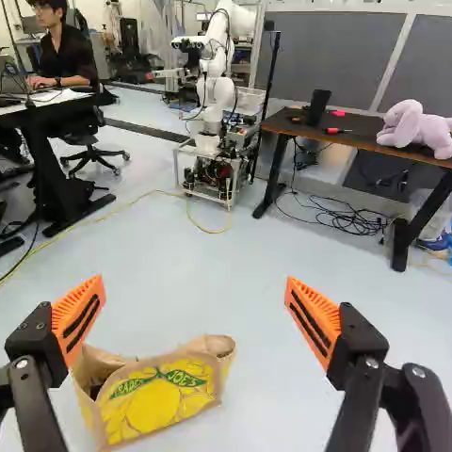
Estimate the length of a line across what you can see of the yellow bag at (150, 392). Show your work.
Real span: about 42.8 cm
Endpoints: (78, 398), (222, 387)
Span in the image = sqrt((222 - 78)^2 + (398 - 387)^2) = 144 px
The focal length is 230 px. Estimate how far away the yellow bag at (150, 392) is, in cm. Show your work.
Depth = focal length * real span / span in the image = 230 * 42.8 / 144 = 68.4 cm
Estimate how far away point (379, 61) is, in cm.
128.4
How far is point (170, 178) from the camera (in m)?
2.095
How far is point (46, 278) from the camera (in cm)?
123.2
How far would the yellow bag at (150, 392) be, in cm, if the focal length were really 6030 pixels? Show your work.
Depth = focal length * real span / span in the image = 6030 * 42.8 / 144 = 1792.2 cm
